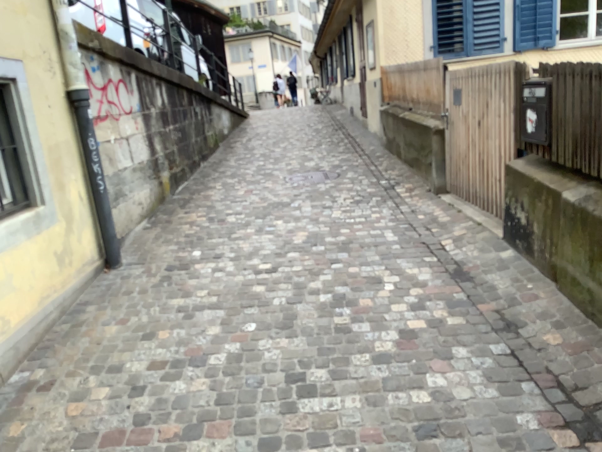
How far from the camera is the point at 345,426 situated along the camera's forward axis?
2.01 m

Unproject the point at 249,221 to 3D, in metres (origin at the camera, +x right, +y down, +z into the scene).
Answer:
(-0.45, -0.05, 4.76)

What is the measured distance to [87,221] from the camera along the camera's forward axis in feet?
12.0

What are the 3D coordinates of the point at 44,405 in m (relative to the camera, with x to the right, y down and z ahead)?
(-1.17, 0.83, 2.29)

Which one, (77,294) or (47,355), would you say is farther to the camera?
(77,294)

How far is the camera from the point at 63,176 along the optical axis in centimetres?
337

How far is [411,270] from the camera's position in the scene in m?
3.38

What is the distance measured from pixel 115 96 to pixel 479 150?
3332 mm

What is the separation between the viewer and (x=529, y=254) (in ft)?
10.6

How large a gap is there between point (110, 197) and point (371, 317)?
233 centimetres

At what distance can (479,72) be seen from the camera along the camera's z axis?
151 inches

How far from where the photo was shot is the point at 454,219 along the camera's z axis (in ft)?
14.1

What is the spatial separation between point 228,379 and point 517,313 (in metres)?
1.60

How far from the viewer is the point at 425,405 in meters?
2.09

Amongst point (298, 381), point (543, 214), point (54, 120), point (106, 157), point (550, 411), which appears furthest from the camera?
point (106, 157)

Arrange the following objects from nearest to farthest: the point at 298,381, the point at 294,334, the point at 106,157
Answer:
the point at 298,381, the point at 294,334, the point at 106,157

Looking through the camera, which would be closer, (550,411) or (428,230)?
(550,411)

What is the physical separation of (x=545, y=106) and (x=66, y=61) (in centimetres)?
326

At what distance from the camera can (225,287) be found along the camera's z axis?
3.36 metres

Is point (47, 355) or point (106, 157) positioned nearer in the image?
point (47, 355)

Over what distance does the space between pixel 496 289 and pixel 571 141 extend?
0.94 meters

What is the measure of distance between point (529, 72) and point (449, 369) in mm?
1969

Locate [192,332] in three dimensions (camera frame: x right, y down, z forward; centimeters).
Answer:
(-59, 61, 283)
